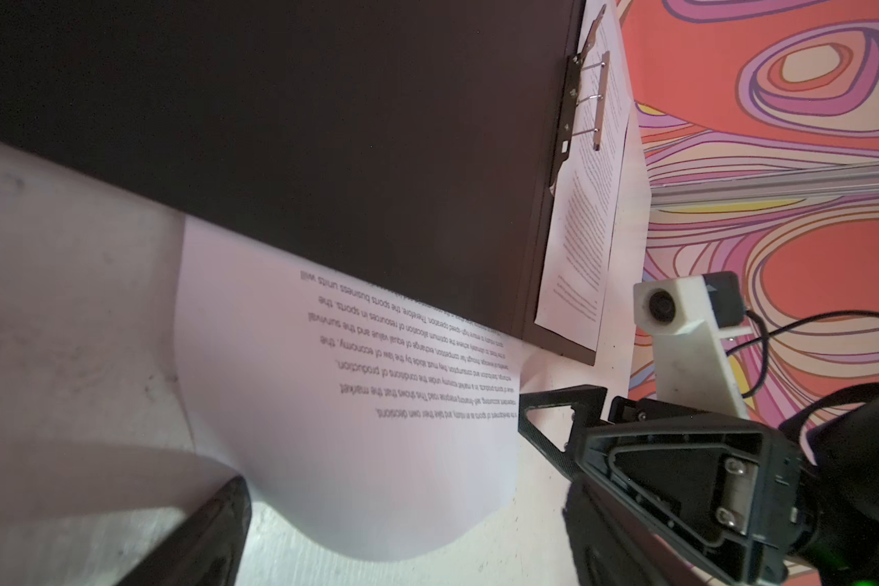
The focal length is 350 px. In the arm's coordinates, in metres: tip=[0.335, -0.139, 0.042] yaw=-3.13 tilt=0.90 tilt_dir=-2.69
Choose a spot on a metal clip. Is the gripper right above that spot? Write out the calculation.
Metal clip: at (587, 96)
Spot straight below the gripper: (320, 453)
Gap right in the image ~ 0.232 m
Gap up in the image ~ 0.172 m
Image right, in the arm's axes = (cos(yaw), sin(yaw)) = (cos(-3.13), sin(-3.13)) = (-1.000, -0.012)
Image up, in the arm's axes = (-sin(yaw), cos(yaw)) = (0.012, -1.000)
Move = gap right * image right + gap up * image up = 0.232 * (-1.000, -0.012) + 0.172 * (0.012, -1.000) = (-0.230, -0.175) m
Goal = tip + move = (0.335, -0.139) + (-0.230, -0.175) = (0.105, -0.314) m
Length of the move = sqrt((-0.230)**2 + (-0.175)**2) = 0.289 m
Lined up (within 0.02 m)? 0.289 >= 0.02, so no
